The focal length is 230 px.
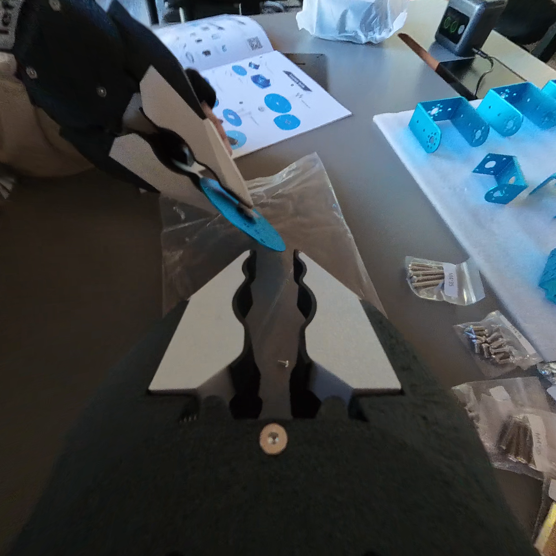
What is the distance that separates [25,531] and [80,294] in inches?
7.93

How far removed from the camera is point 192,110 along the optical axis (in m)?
0.151

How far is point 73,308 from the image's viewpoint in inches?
7.56

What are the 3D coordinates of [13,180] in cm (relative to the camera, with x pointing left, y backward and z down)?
(29.5, -26.0, -10.8)

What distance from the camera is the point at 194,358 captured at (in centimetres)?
7.1

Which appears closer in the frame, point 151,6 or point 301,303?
point 301,303

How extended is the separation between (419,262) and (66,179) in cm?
37.7

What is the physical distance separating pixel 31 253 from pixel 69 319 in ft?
0.290

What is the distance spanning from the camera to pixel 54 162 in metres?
0.250

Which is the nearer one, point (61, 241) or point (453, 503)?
point (453, 503)

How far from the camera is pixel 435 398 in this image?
6.1 centimetres

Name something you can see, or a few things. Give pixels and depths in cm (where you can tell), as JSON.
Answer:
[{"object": "blue metal disc", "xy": [240, 218], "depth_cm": 16.4}, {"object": "clear plastic bag", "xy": [316, 210]}]

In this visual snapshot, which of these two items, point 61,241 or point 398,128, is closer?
point 61,241

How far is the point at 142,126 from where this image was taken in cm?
17.3

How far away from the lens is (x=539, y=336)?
0.174 m

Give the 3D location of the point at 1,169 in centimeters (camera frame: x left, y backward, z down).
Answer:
(29.3, -24.7, -11.5)

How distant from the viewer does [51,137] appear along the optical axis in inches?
9.04

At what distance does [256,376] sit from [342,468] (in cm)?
12.9
